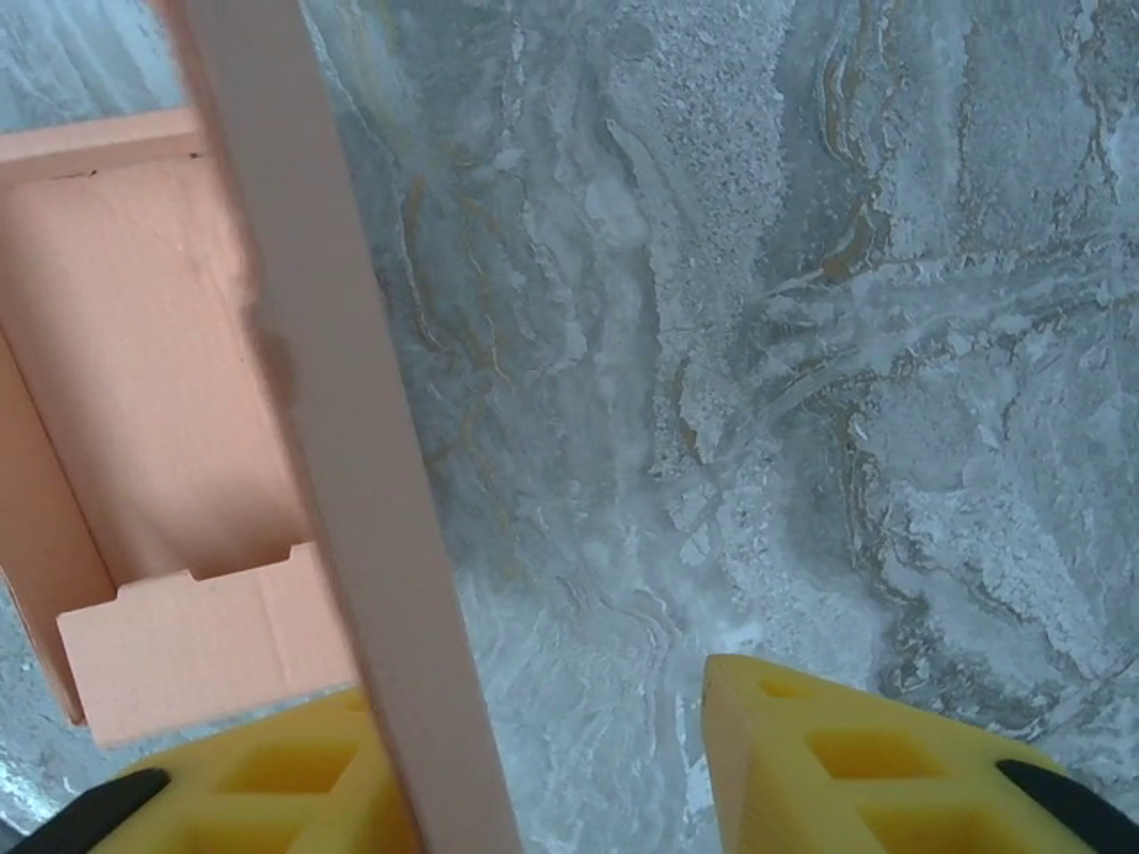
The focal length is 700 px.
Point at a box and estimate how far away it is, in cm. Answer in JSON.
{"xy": [161, 561], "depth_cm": 22.2}
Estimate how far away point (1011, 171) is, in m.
0.245
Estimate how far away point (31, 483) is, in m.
0.194
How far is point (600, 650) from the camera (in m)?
0.266
